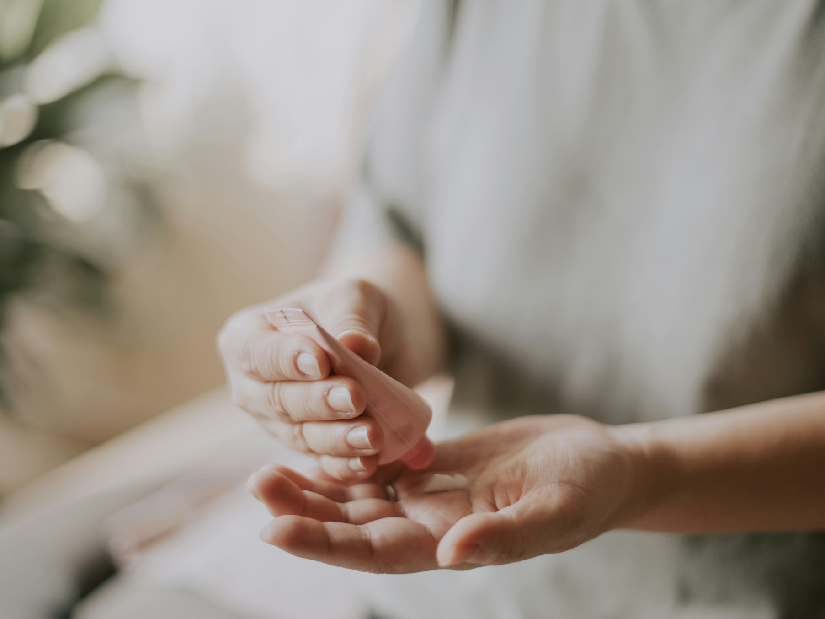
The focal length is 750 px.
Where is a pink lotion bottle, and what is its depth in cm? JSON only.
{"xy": [376, 389], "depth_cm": 31.9}
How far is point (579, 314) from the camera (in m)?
0.417
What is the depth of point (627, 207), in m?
0.403
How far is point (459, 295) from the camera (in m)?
0.455
